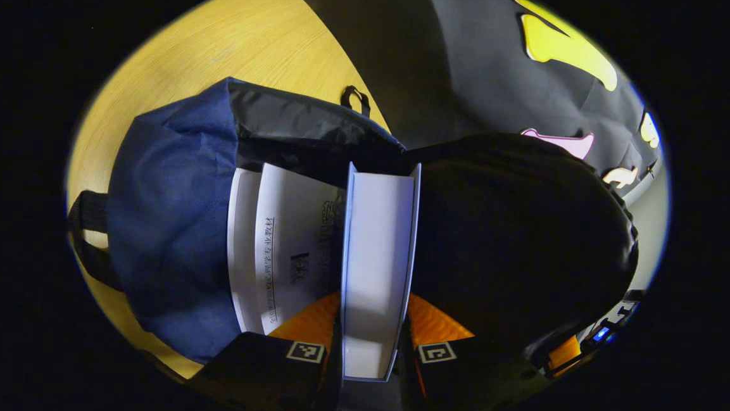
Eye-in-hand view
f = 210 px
Q: Depth ordering question: point x=352, y=238 in front of point x=318, y=85 relative to the camera?
A: yep
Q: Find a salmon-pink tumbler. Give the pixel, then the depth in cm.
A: I can't see the salmon-pink tumbler here.
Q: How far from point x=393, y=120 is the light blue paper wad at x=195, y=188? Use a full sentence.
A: The camera can't see the light blue paper wad from here.
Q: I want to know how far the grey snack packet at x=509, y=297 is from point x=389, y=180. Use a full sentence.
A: No grey snack packet in view, so I can't say.
Q: Taking 80 cm as the threshold, is point x=427, y=118 beyond it from the camera?
A: nope
Q: camera to the book at x=377, y=256 distance pls
Use a full sentence.
A: The estimated depth of the book at x=377, y=256 from the camera is 10.5 cm.
